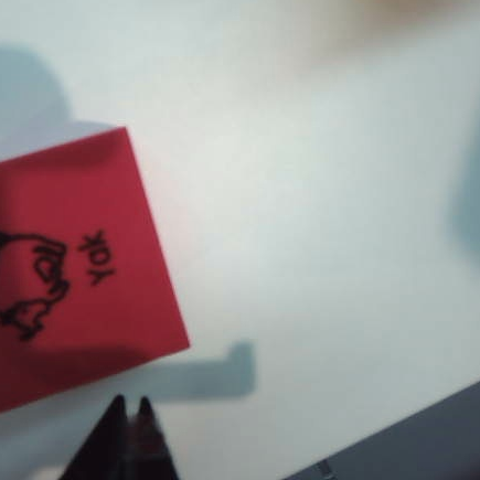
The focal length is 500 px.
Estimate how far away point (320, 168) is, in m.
0.16
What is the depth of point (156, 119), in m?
0.15
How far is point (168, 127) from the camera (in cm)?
14.9
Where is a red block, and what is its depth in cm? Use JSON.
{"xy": [29, 254], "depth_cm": 9.9}
